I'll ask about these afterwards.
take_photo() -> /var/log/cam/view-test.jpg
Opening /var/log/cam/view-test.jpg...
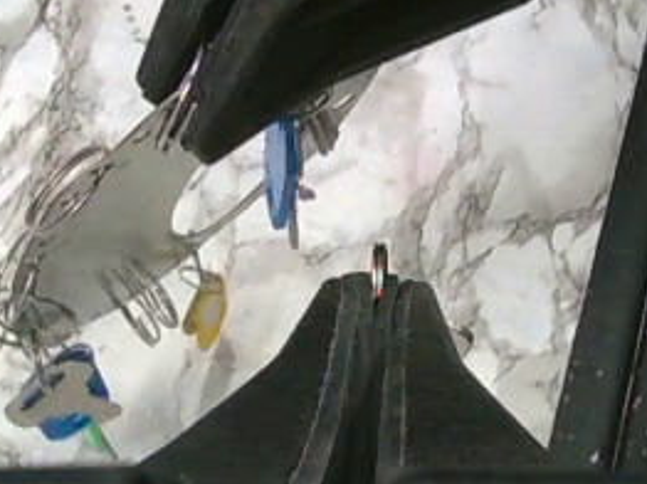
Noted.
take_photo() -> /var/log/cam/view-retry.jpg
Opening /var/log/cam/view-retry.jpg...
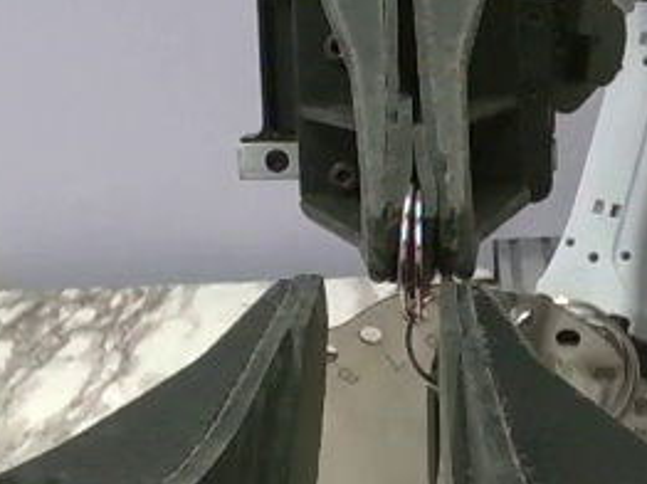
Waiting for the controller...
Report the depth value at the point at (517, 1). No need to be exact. 217 millimetres
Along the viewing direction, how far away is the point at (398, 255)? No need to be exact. 159 millimetres
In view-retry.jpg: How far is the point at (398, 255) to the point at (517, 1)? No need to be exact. 88 millimetres
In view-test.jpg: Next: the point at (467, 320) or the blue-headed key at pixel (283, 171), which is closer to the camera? the blue-headed key at pixel (283, 171)
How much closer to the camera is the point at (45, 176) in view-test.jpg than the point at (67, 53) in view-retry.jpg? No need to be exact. 367 millimetres
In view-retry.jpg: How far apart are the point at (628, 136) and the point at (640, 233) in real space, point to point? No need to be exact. 56 millimetres
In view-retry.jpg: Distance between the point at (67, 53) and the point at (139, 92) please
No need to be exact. 67 millimetres
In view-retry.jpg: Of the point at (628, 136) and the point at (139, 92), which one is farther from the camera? the point at (139, 92)
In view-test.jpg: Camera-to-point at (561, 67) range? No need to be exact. 502 millimetres
